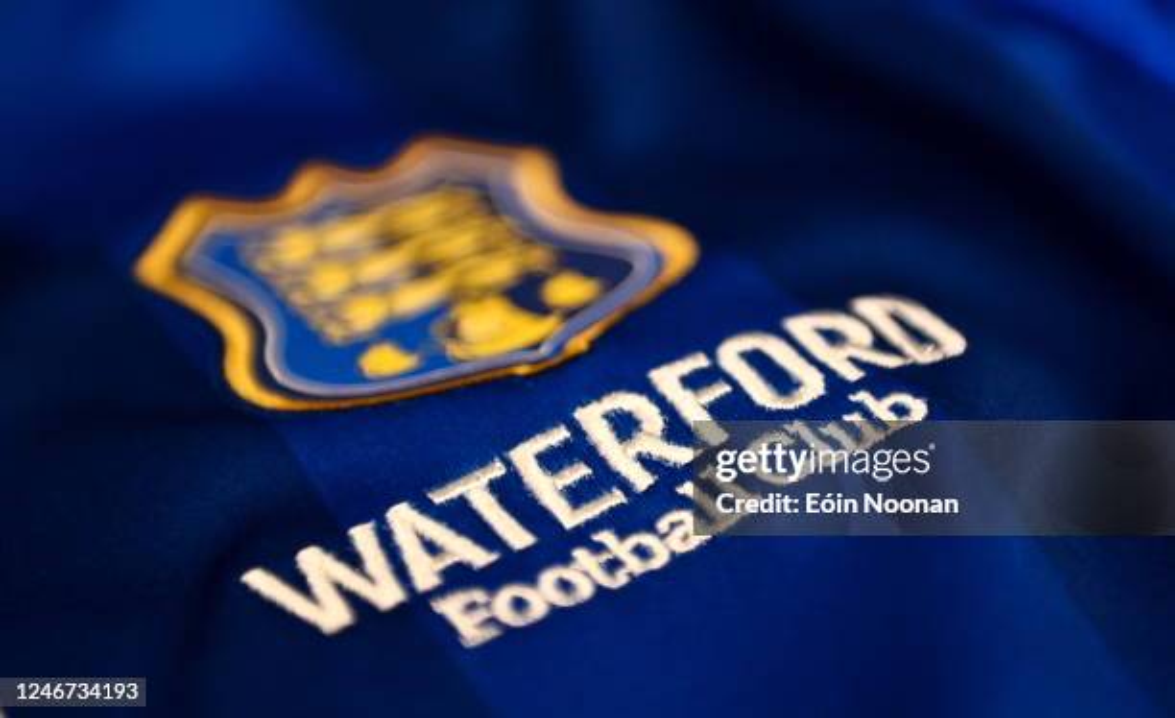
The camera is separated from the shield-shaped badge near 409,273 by 9.7 inches.
